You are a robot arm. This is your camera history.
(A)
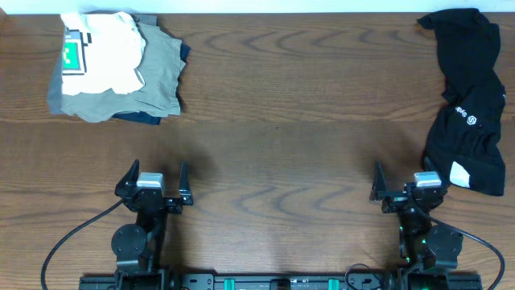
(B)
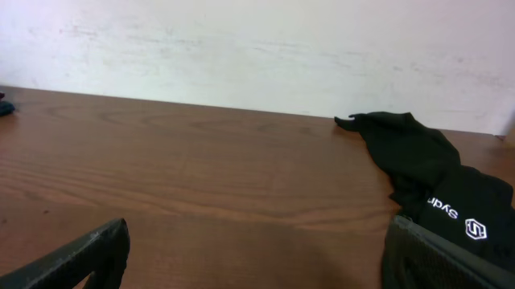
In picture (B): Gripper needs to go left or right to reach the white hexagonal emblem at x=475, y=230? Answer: Confirmed: right.
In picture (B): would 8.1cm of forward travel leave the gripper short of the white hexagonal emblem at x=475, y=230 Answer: yes
